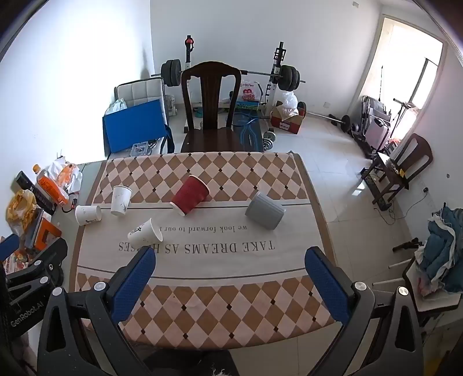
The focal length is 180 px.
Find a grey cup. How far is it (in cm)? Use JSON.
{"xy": [265, 210], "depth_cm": 51.0}
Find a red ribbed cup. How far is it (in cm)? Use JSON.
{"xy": [189, 195], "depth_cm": 52.9}
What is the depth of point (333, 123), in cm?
247.3
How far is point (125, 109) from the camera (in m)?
1.003
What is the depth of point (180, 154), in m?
0.712
